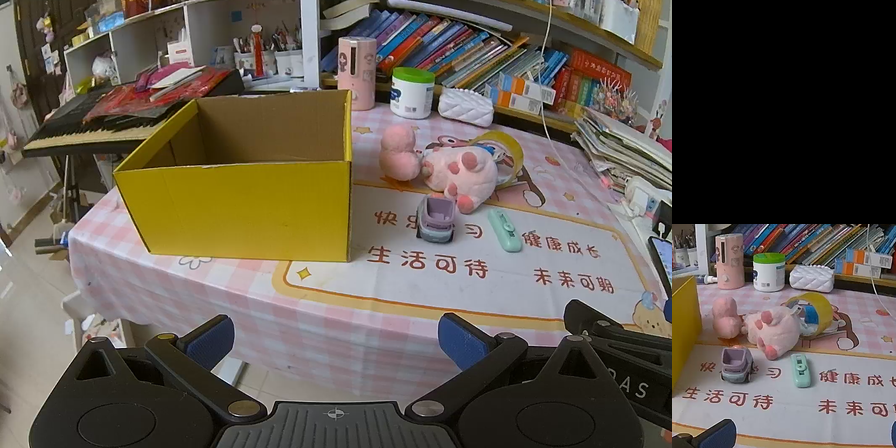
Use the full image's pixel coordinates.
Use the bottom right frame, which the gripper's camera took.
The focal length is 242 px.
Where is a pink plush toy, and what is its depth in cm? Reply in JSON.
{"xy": [770, 330], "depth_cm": 39.1}
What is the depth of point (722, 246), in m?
0.604
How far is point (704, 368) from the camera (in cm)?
38.2
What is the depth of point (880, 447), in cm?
28.3
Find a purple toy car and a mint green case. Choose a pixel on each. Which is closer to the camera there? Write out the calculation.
Purple toy car: at (736, 365), depth ≈ 33.5 cm
Mint green case: at (801, 370), depth ≈ 36.9 cm
Depths: 33.5 < 36.9
Closer to the camera: purple toy car
